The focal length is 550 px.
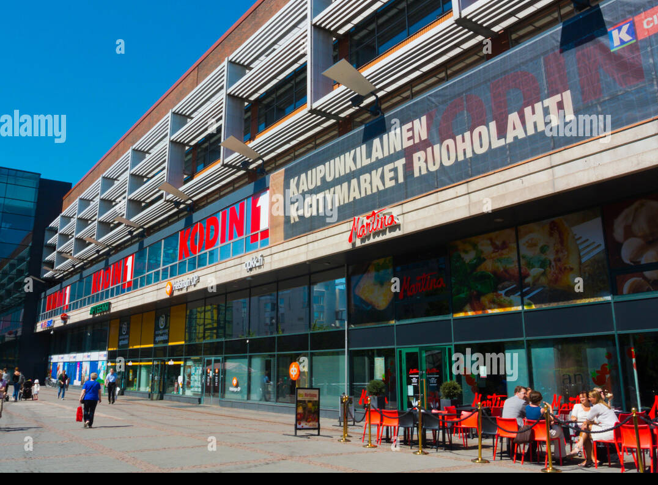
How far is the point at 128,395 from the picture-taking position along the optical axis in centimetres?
4039

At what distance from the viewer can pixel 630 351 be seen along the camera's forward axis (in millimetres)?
13933

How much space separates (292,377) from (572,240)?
13.7 metres

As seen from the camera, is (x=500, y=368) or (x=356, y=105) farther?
(x=356, y=105)

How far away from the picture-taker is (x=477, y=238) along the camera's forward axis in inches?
708

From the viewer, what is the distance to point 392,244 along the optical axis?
19.4 meters

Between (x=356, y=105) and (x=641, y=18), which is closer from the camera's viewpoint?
(x=641, y=18)

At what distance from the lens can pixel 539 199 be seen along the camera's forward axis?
14350mm

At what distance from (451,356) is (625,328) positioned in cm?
547

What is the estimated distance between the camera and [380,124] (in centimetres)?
1967

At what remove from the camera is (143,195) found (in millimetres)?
37451

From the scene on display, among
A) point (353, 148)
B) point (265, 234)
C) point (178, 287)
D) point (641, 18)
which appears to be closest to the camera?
point (641, 18)

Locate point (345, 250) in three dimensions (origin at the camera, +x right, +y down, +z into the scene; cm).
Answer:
(60, 29, 2010)

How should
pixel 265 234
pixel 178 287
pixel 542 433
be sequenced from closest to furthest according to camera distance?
pixel 542 433 < pixel 265 234 < pixel 178 287

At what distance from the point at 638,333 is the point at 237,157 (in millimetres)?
19140

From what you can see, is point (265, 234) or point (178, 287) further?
point (178, 287)

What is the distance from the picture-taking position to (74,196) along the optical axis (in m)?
57.1

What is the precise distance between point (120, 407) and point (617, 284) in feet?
79.5

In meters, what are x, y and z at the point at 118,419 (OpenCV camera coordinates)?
(-7.68, 6.47, 19.84)

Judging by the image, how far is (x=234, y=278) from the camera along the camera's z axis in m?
26.3

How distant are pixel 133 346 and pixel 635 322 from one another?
35714 millimetres

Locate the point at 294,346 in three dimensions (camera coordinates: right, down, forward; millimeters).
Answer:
(-1556, 4656, 24651)
